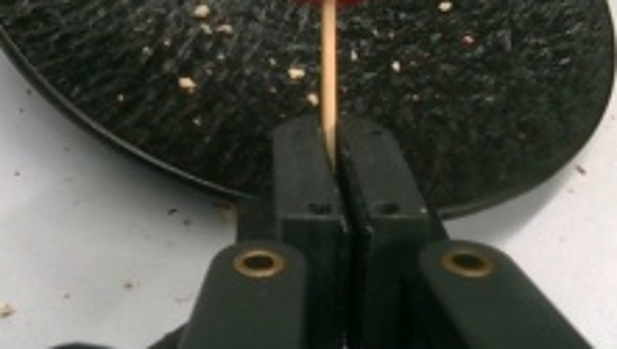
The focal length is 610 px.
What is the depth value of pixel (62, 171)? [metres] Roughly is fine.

Somewhere near 0.15 metres.

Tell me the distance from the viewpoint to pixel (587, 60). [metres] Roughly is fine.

It's roughly 0.20 metres from the lens.

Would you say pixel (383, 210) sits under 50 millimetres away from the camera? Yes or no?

No.

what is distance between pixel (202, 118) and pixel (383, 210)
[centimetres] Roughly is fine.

Roughly 8 centimetres.

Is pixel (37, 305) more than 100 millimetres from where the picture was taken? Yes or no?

Yes.

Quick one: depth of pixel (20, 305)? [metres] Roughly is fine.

The depth is 0.13 metres.

